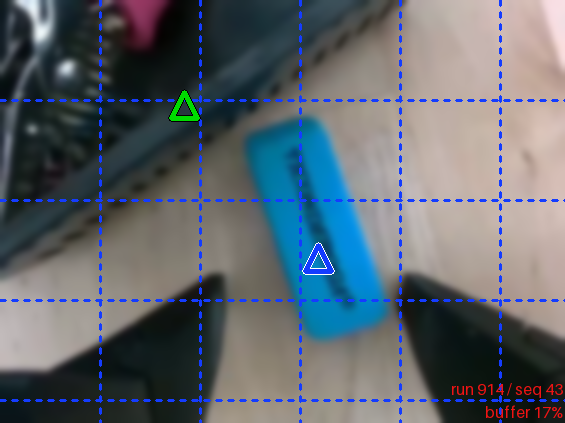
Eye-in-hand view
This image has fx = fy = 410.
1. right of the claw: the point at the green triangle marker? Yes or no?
No.
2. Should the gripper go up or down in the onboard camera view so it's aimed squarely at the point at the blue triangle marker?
Up, as the camera sees it.
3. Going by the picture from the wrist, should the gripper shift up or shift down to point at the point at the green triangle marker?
Nudge it up.
